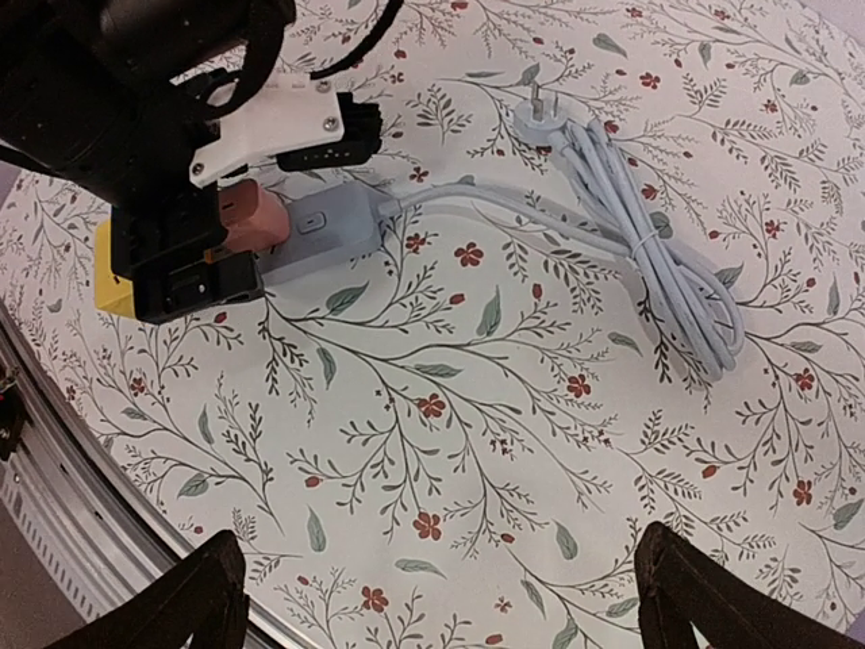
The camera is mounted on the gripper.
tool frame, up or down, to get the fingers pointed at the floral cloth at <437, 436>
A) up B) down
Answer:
B
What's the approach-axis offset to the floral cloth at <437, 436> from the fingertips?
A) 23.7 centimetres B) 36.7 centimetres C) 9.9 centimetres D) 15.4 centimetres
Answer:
D
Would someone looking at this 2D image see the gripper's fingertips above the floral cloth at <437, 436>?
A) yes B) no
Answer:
B
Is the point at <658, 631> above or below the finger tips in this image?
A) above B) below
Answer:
B
